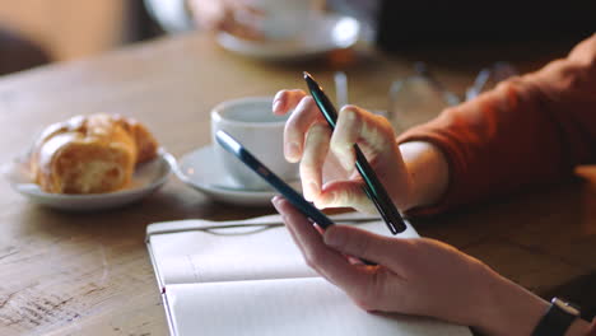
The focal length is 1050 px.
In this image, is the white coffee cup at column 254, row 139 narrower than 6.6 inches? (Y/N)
Y.
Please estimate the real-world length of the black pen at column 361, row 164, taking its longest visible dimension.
At its longest, the black pen at column 361, row 164 measures roughly 5.1 inches.
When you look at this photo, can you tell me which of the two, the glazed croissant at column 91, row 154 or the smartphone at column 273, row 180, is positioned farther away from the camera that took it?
Of the glazed croissant at column 91, row 154 and the smartphone at column 273, row 180, the more distant from the viewpoint is the glazed croissant.
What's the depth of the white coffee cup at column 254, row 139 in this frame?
Along the camera's viewing axis, the white coffee cup at column 254, row 139 is 33.1 inches out.
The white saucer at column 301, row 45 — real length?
Along its longest axis, the white saucer at column 301, row 45 measures 6.8 inches.
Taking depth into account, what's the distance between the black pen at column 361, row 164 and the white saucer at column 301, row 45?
The estimated distance from the white saucer at column 301, row 45 to the black pen at column 361, row 164 is 23.9 inches.
